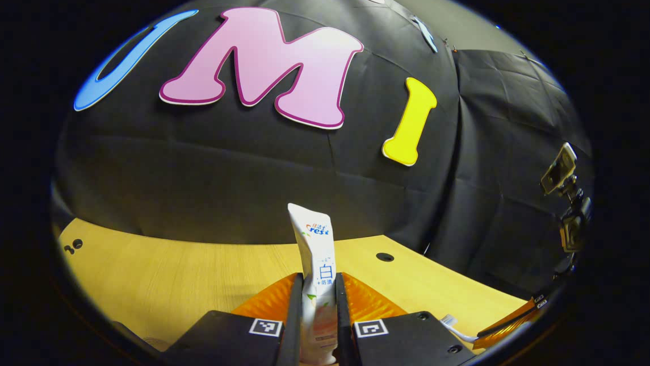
Q1. Could you estimate how far the toothpaste seen at <316, 252> is from the camera (mm)? Return JSON.
A1. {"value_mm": 123}

Q2. what depth is point <177, 131> at
(in mm) Return JSON.
A2. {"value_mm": 225}

Q3. Find the depth of point <305, 143>. (in mm) Return JSON.
A3. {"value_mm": 348}

Q4. How far is point <323, 247> from me, looking through this camera (mm)? Return JSON.
A4. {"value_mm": 130}

Q5. is point <363, 109> nearer to camera compared to point <262, 310>
Return JSON.
A5. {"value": false}

Q6. For the log: distance between point <402, 169> and the toothpaste seen at <316, 252> (mm)? Return JSON.
A6. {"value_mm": 460}

Q7. How far is point <402, 169> from me, looking through this camera (mm)? Return JSON.
A7. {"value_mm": 505}

